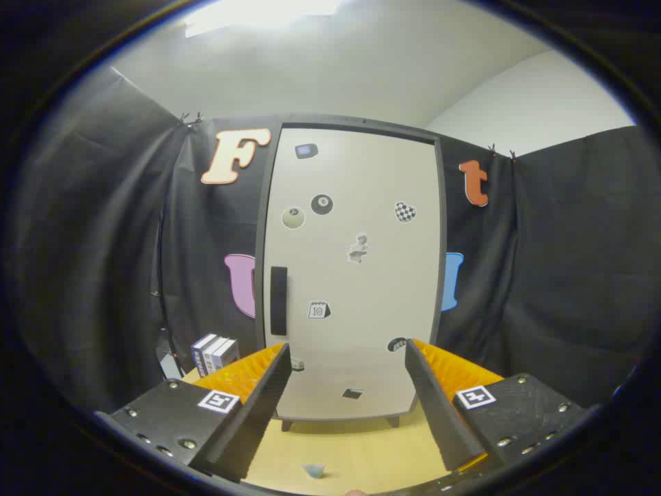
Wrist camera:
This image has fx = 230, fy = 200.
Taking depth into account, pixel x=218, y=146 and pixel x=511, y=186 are one hundred fifty-five centimetres apart.
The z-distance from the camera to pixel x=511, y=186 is ninety-four centimetres.
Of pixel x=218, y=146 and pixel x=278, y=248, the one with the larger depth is pixel x=218, y=146.
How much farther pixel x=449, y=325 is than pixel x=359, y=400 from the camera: fifty-one centimetres.
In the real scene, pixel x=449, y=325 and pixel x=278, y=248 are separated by ninety-six centimetres, point to point.
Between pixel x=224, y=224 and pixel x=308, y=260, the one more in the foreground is pixel x=308, y=260.
